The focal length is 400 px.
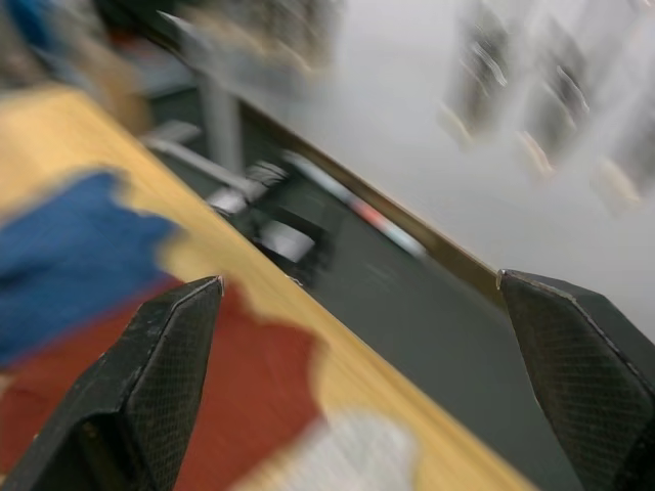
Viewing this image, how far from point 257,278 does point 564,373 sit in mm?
304

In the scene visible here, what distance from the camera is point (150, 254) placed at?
0.365 metres

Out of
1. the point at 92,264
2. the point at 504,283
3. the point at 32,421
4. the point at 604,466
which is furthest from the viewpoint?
the point at 92,264

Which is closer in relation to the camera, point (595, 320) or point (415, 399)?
point (595, 320)

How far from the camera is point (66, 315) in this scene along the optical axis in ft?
1.025

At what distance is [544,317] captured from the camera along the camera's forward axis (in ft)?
0.276

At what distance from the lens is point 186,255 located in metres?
0.372

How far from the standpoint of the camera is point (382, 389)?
302 millimetres

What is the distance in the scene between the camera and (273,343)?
0.317 metres

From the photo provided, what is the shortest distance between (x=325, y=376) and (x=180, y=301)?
242mm

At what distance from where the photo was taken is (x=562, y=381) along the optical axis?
0.077 metres

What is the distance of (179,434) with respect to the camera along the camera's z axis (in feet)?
0.247

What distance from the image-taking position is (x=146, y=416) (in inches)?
2.49

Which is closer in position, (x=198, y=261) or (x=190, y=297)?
(x=190, y=297)

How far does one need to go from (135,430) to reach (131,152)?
478 mm

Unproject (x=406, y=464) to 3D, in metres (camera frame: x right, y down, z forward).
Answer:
(0.052, 0.149, 0.264)

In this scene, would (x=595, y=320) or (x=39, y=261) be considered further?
(x=39, y=261)

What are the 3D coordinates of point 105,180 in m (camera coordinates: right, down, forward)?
(-0.236, -0.064, 0.421)

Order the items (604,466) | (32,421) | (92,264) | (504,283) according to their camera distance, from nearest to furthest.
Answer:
(604,466), (504,283), (32,421), (92,264)

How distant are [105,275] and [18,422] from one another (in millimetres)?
127

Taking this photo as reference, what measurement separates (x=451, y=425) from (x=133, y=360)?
277 mm

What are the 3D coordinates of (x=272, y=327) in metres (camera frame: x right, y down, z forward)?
(-0.045, 0.071, 0.326)
